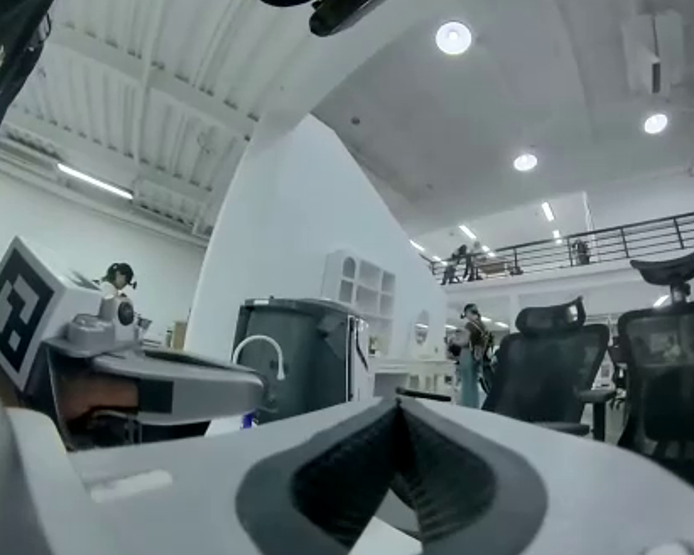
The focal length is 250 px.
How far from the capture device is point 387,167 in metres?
6.633

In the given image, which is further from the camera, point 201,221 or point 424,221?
point 424,221

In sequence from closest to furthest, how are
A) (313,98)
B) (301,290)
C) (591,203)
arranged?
(313,98), (301,290), (591,203)

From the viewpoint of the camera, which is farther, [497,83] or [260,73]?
[497,83]

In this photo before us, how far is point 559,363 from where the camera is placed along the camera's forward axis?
0.770 metres

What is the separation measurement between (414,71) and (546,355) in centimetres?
522.8

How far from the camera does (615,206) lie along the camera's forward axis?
3813mm

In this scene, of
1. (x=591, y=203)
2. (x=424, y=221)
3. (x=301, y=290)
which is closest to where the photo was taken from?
(x=301, y=290)

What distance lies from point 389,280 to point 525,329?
2.464 m

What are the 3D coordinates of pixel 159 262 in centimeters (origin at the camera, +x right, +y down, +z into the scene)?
(-330.0, -24.9, 411.0)

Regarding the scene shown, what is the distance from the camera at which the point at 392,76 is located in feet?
13.470

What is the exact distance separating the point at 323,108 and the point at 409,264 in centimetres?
402.0

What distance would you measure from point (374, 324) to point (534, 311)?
2.268 meters

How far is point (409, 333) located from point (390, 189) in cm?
516.8

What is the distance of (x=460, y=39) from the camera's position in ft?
8.469

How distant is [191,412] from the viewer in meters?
0.126

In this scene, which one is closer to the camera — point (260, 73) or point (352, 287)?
point (260, 73)

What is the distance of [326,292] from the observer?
9.789 feet

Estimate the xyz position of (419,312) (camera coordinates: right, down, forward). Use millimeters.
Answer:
(1185, 592, 4055)

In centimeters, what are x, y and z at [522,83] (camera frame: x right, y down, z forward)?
(313.0, -370.0, 333.7)

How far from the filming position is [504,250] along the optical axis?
19.090 ft

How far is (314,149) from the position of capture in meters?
3.177

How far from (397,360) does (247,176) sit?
241.2cm
